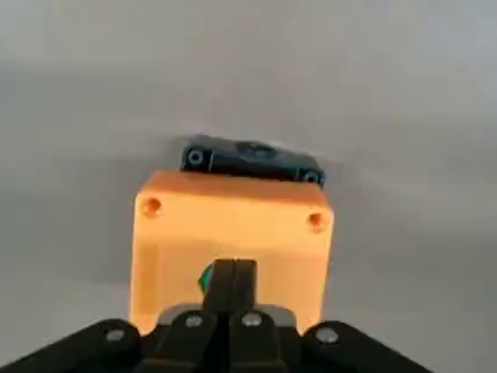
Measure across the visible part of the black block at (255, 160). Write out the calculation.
Real size ≈ 6.8 cm
Endpoints: (183, 152), (322, 169)
Size in pixels = sqrt((322 - 183)^2 + (169 - 152)^2) = 140 px
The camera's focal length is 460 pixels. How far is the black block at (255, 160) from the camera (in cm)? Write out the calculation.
Distance from the camera = focal length * real size / size in pixels = 460 * 6.8 / 140 = 22.3 cm
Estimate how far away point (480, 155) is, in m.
0.256
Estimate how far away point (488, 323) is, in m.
0.273
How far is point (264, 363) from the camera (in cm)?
8.8
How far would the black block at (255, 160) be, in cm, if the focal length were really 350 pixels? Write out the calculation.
Distance from the camera = focal length * real size / size in pixels = 350 * 6.8 / 140 = 17.0 cm
